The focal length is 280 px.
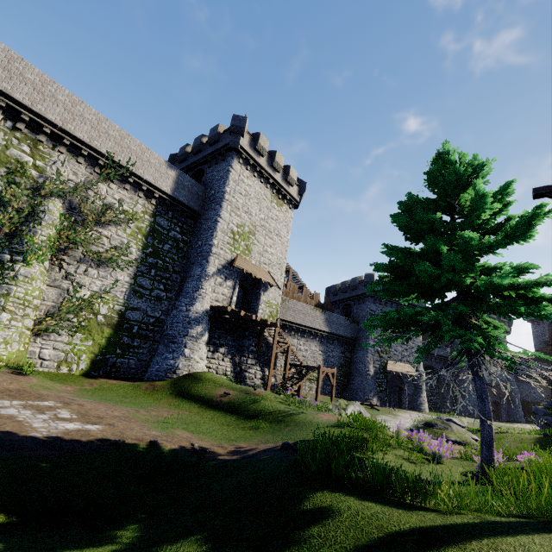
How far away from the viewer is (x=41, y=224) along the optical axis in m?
15.4

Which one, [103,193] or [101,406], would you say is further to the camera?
[103,193]

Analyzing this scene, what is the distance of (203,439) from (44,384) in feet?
27.7

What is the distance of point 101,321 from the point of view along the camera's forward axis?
1788cm

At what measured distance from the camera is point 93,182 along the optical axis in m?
18.2

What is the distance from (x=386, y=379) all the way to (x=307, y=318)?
14.0 metres

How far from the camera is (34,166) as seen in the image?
15812 mm

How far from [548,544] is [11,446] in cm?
900

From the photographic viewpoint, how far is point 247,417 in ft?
41.8

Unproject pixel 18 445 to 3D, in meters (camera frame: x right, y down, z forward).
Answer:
(-5.52, 3.64, 5.92)

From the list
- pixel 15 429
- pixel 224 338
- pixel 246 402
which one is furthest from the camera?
pixel 224 338

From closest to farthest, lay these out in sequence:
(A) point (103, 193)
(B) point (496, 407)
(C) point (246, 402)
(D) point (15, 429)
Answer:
(D) point (15, 429), (C) point (246, 402), (A) point (103, 193), (B) point (496, 407)

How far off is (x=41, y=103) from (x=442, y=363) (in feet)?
182

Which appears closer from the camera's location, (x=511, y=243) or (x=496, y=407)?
(x=511, y=243)

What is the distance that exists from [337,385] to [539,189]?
32660 millimetres

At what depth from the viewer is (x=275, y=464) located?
611 cm

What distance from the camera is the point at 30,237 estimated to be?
1498 centimetres

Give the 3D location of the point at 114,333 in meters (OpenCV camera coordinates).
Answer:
(-10.79, 3.83, 18.42)

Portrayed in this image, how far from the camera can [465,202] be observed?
9.11m

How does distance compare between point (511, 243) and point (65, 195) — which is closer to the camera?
point (511, 243)

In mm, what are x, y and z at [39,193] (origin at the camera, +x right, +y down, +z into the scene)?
(-13490, -4693, 15727)

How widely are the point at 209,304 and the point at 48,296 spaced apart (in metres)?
9.48

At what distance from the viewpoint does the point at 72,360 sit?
1652 cm
